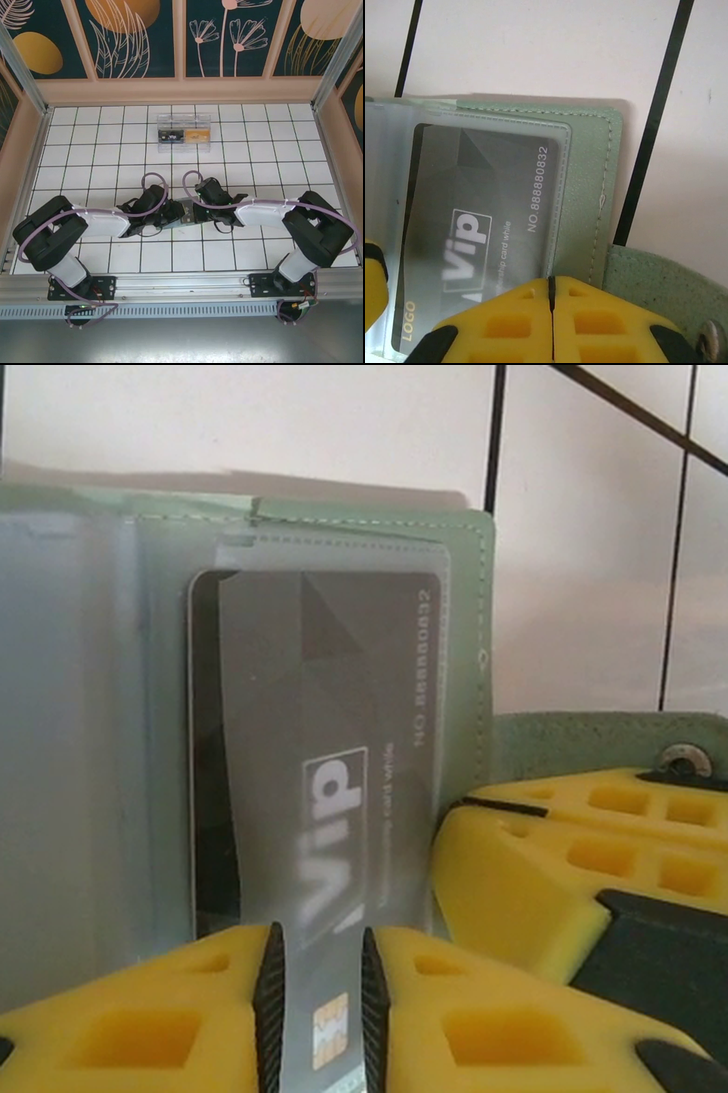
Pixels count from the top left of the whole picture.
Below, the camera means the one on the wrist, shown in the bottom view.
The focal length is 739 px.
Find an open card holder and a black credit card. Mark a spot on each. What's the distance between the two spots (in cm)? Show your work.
Open card holder: pixel (469, 671), depth ≈ 14.1 cm
Black credit card: pixel (317, 707), depth ≈ 11.2 cm
Gap across the image ≈ 3.0 cm
Depth gap = 14.1 - 11.2 = 2.9 cm
Straight-line distance = sqrt(gap across the image^2 + depth gap^2) = sqrt(3.0^2 + 2.9^2) = 4.2 cm
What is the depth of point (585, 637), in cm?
18.3
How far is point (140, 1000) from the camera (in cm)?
7.2
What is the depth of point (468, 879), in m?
0.125
